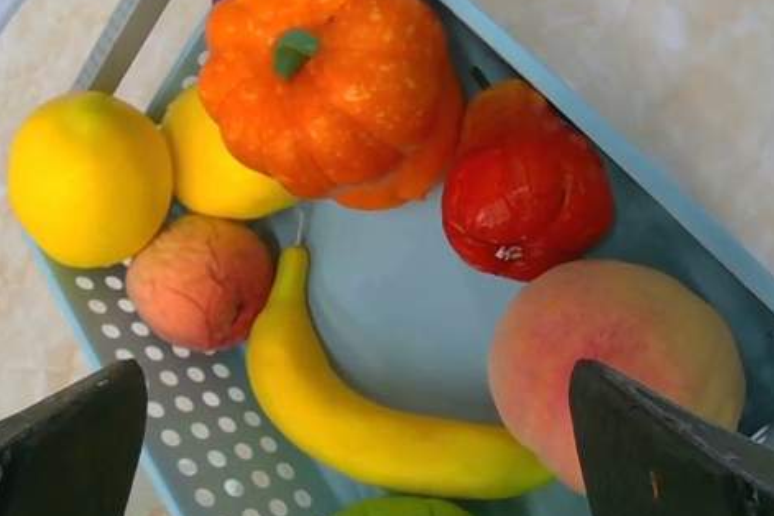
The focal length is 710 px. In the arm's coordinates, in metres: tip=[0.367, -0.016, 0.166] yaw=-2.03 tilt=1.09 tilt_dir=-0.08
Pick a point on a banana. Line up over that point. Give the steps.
Banana: at (413, 454)
Going straight down, the gripper lands at: (517, 370)
Error right in the image ≈ -0.055 m
Error up in the image ≈ -0.033 m
Image right, in the arm's axes = (cos(yaw), sin(yaw)) = (cos(-2.03), sin(-2.03)) = (-0.443, -0.896)
Image up, in the arm's axes = (-sin(yaw), cos(yaw)) = (0.896, -0.443)
Move = error right × image right + error up × image up = -0.055 × (-0.443, -0.896) + (-0.033) × (0.896, -0.443) = (-0.005, 0.064) m
New position = tip + move = (0.367, -0.016) + (-0.005, 0.064) = (0.362, 0.048) m
Distance to move = √((-0.005)² + 0.064²) = 0.064 m
Lined up to begin with (within 0.02 m)? 0.064 ≥ 0.02, so no
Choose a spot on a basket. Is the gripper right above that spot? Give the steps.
Basket: at (252, 497)
Going straight down, the gripper lands at: (517, 370)
Error right in the image ≈ -0.129 m
Error up in the image ≈ -0.056 m
Image right, in the arm's axes = (cos(yaw), sin(yaw)) = (cos(-2.03), sin(-2.03)) = (-0.443, -0.896)
Image up, in the arm's axes = (-sin(yaw), cos(yaw)) = (0.896, -0.443)
Move = error right × image right + error up × image up = -0.129 × (-0.443, -0.896) + (-0.056) × (0.896, -0.443) = (0.007, 0.140) m
New position = tip + move = (0.367, -0.016) + (0.007, 0.140) = (0.374, 0.124) m
Distance to move = √(0.007² + 0.140²) = 0.140 m
Lined up (within 0.02 m)? 0.140 ≥ 0.02, so no
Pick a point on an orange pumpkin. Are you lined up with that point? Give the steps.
Orange pumpkin: at (331, 92)
Going straight down, the gripper lands at: (517, 370)
Error right in the image ≈ -0.036 m
Error up in the image ≈ 0.080 m
Image right, in the arm's axes = (cos(yaw), sin(yaw)) = (cos(-2.03), sin(-2.03)) = (-0.443, -0.896)
Image up, in the arm's axes = (-sin(yaw), cos(yaw)) = (0.896, -0.443)
Move = error right × image right + error up × image up = -0.036 × (-0.443, -0.896) + 0.080 × (0.896, -0.443) = (0.088, -0.003) m
New position = tip + move = (0.367, -0.016) + (0.088, -0.003) = (0.455, -0.019) m
Distance to move = √(0.088² + (-0.003)²) = 0.088 m
Lined up (within 0.02 m)? 0.088 ≥ 0.02, so no
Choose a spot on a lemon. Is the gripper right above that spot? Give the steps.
Lemon: at (87, 155)
Going straight down, the gripper lands at: (517, 370)
Error right in the image ≈ -0.158 m
Error up in the image ≈ 0.081 m
Image right, in the arm's axes = (cos(yaw), sin(yaw)) = (cos(-2.03), sin(-2.03)) = (-0.443, -0.896)
Image up, in the arm's axes = (-sin(yaw), cos(yaw)) = (0.896, -0.443)
Move = error right × image right + error up × image up = -0.158 × (-0.443, -0.896) + 0.081 × (0.896, -0.443) = (0.143, 0.106) m
New position = tip + move = (0.367, -0.016) + (0.143, 0.106) = (0.510, 0.090) m
Distance to move = √(0.143² + 0.106²) = 0.178 m
Lined up (within 0.02 m)? 0.178 ≥ 0.02, so no
